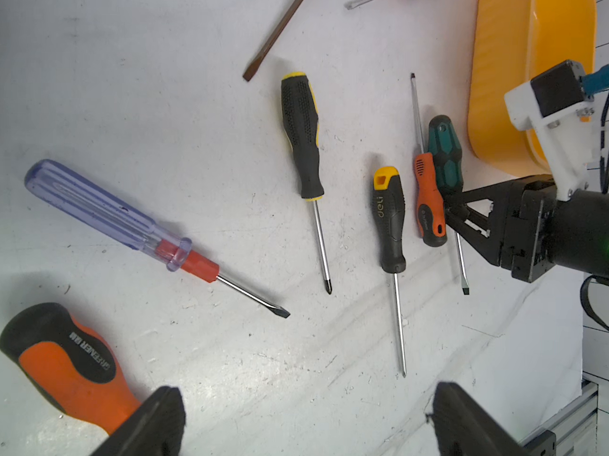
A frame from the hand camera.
the big orange-and-black screwdriver @ <64, 363> from gripper fingertips	4.6 inches
